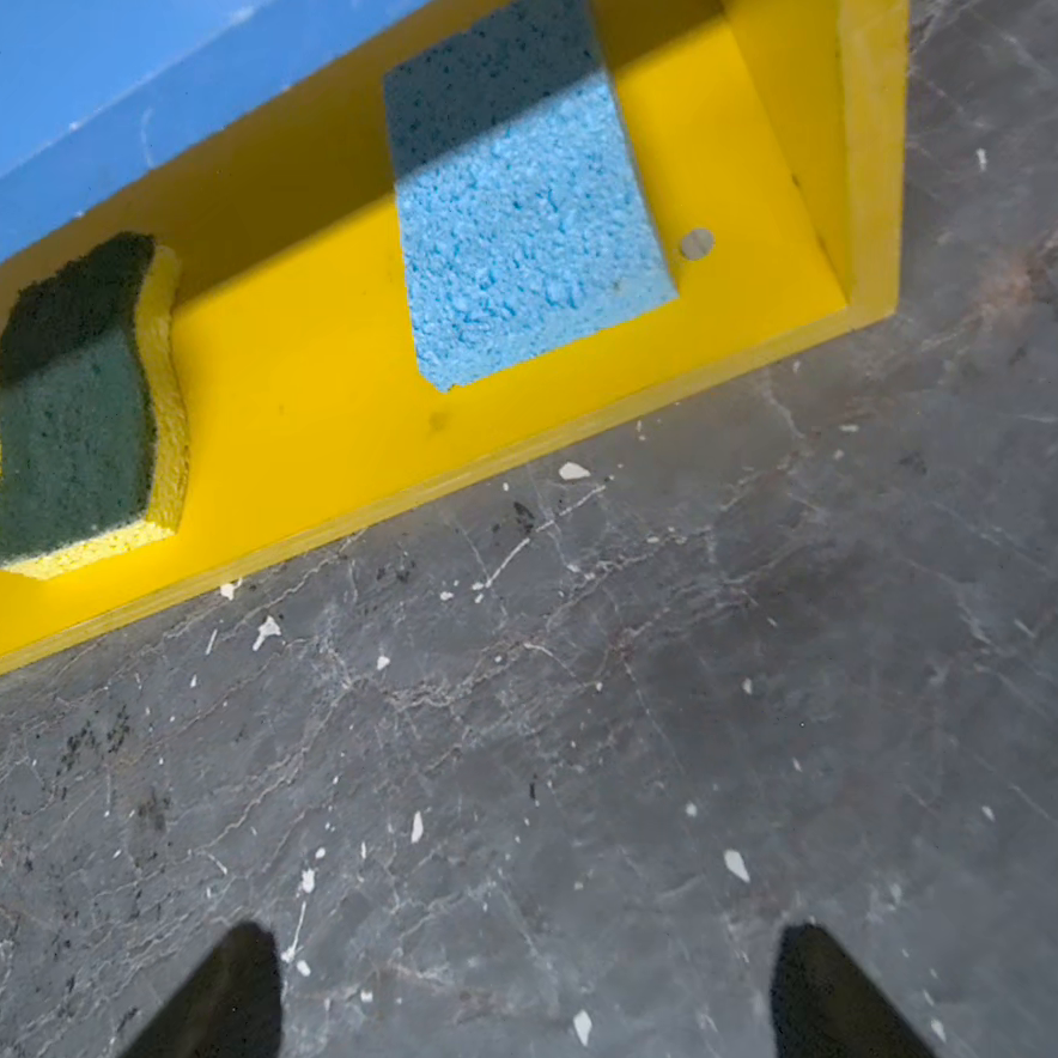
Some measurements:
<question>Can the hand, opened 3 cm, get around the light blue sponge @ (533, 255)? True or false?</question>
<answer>False.</answer>
